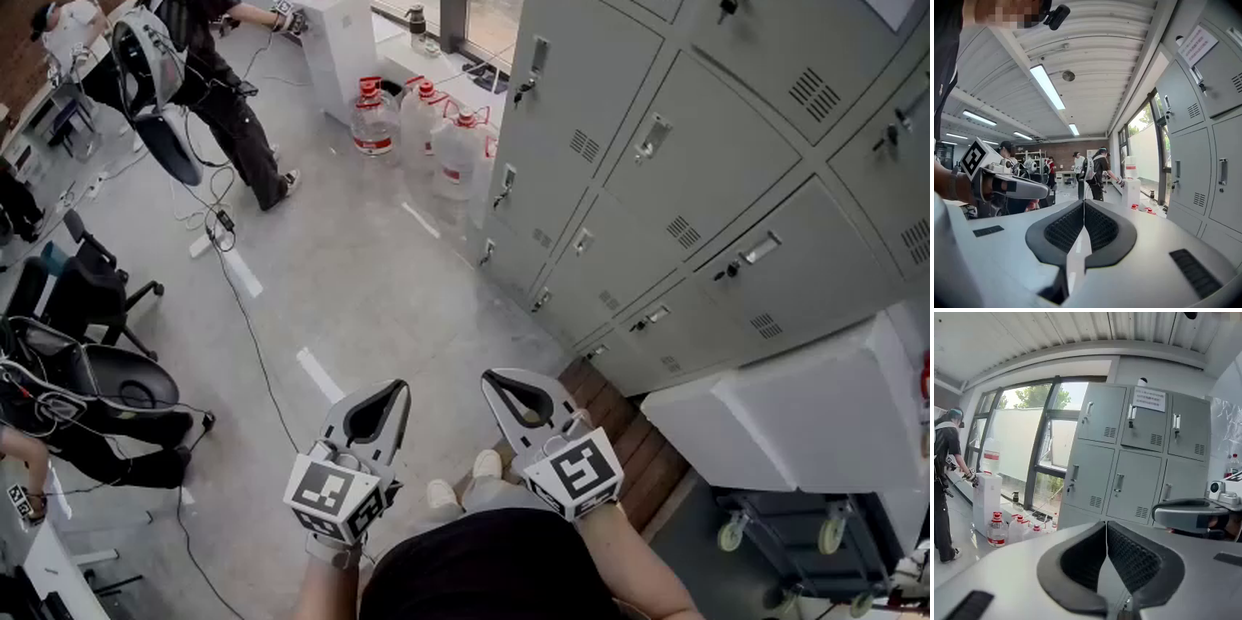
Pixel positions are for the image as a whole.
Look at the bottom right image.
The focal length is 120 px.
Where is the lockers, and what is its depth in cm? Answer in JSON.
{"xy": [1124, 461], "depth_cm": 73.4}
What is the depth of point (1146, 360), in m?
1.209
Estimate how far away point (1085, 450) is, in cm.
78.8
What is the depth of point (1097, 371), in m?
1.507
